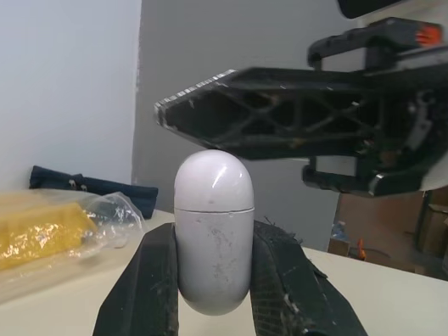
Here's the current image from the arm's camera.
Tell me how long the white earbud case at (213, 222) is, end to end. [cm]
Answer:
4.3 centimetres
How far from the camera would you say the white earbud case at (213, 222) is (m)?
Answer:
0.078 metres
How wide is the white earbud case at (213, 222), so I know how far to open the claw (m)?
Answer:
0.020 metres
